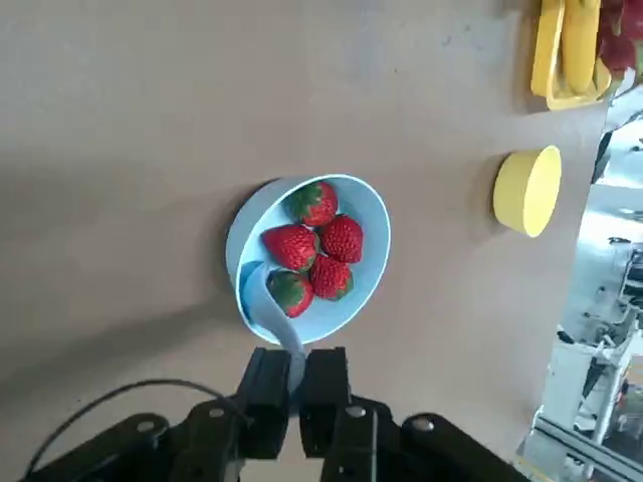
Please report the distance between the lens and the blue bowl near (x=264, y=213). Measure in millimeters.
I'd estimate 216mm.

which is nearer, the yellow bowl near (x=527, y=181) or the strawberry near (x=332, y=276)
The strawberry is nearer.

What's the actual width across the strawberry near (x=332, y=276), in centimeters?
Approximately 3.2cm.

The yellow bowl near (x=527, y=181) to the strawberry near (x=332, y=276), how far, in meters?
They're about 0.315m apart.

